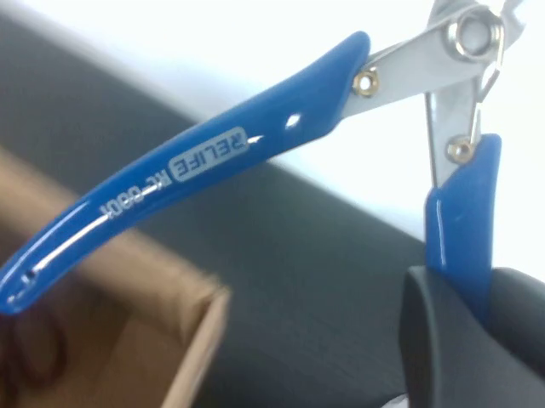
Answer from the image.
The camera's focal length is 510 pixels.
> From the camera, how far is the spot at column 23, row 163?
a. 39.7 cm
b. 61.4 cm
a
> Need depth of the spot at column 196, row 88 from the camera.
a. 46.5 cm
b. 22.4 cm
a
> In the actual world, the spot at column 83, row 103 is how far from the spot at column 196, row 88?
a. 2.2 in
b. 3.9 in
b
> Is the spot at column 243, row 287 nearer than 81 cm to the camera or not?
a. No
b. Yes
b
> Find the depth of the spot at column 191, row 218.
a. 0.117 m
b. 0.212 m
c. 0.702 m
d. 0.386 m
d
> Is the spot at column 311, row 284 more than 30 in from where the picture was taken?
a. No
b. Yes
a
